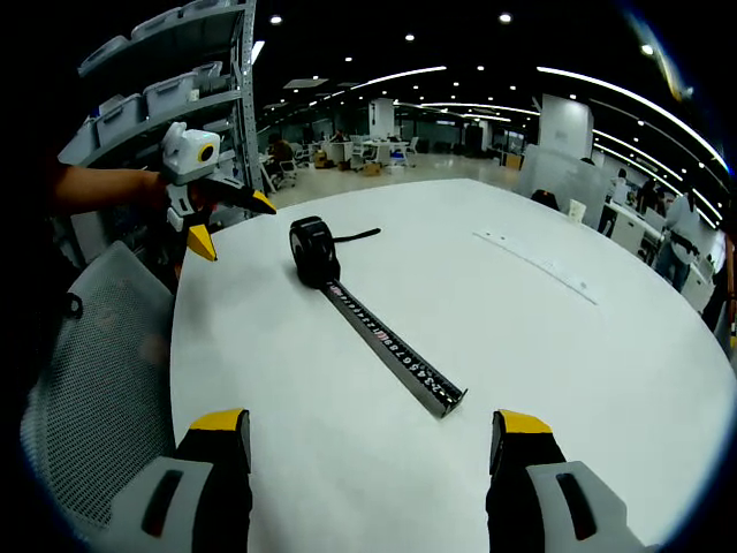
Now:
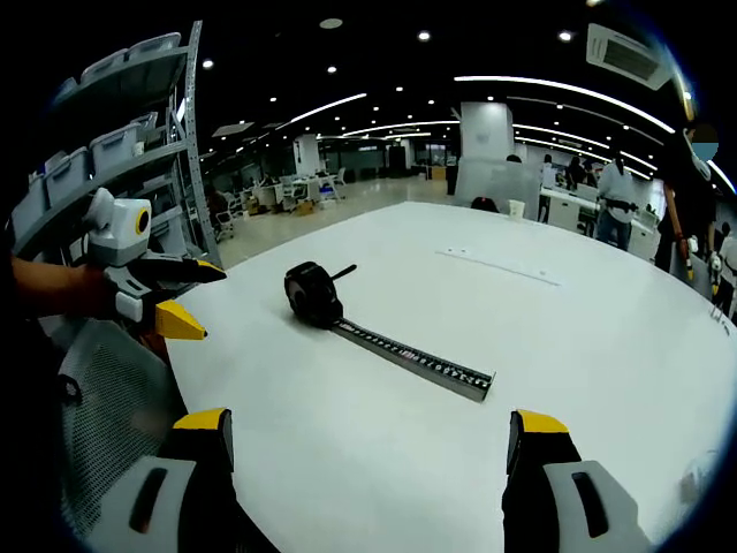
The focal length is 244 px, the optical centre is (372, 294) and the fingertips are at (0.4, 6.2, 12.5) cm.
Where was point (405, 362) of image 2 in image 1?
[376, 343]
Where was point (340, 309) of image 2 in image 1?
[337, 270]
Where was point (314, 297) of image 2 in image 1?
[310, 254]
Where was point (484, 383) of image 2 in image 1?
[450, 398]
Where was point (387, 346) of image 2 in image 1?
[366, 320]
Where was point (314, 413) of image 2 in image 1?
[267, 368]
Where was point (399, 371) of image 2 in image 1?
[366, 352]
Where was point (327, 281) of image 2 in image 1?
[325, 240]
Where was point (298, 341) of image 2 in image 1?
[287, 294]
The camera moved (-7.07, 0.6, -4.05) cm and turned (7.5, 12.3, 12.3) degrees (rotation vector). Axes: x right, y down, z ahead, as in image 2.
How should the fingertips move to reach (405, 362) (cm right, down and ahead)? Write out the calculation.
Same point in image 1: (376, 343)
Lens distortion: small
With the camera's turn undone = (376, 343) rotated by (-7.5, -12.3, -12.3) degrees = (337, 382)
Shift in x = 337 − 405 = -68 px
Pixels from centre = 337 − 372 = -35 px
Depth = (focal length × move right − pixels from centre × move ahead) / shift = (244 × (-7.07) − (-35) × (-4.05)) / (-68) = (-1725.08 − 141.75) / (-68) = -1866.83 / (-68) = 27.5 cm
Right of the camera ≈ 3.9 cm
Down from the camera ≈ 8.0 cm
Offset = (right, down, depth) − fingertips = (3.9, 8.0, 27.5) − (0.4, 6.2, 12.5) = (3.5, 1.8, 15.0) cm
Between the fingers? no
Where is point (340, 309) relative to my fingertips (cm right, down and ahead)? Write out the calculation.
Same point in image 1: (337, 270)
Lens distortion: small
With the camera's turn undone = (337, 270) rotated by (-7.5, -12.3, -12.3) degrees = (280, 316)
Shift in x = 280 − 340 = -60 px
Pixels from centre = 280 − 372 = -92 px
Depth = (focal length × move right − pixels from centre × move ahead) / shift = (244 × (-7.07) − (-92) × (-4.05)) / (-60) = (-1725.08 − 372.6) / (-60) = -2097.68 / (-60) = 35.0 cm
Right of the camera = (x − centre x) × depth / focal length = (340 − 372) × 35.0 / 244 = -4.6 cm
Down from the camera = (y − centre y) × depth / focal length = (309 − 294) × 35.0 / 244 = 2.2 cm
Offset = (right, down, depth) − fingertips = (-4.6, 2.2, 35.0) − (0.4, 6.2, 12.5) = (-5.0, -4.0, 22.5) cm
Between the fingers? no
